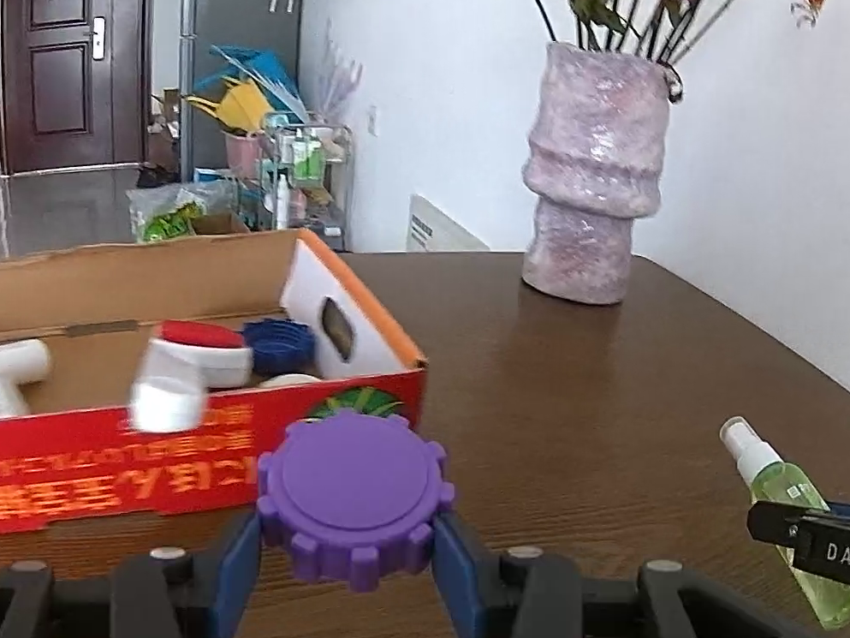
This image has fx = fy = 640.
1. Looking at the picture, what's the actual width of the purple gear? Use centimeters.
Measured across, the purple gear comes to 4.7 cm.
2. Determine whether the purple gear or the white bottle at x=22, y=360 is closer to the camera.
In this photo, of the purple gear and the white bottle at x=22, y=360, the one closer to the camera is the purple gear.
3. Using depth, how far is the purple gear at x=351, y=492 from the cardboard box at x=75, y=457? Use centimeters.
As the crow flies, the purple gear at x=351, y=492 to the cardboard box at x=75, y=457 is 16.7 cm.
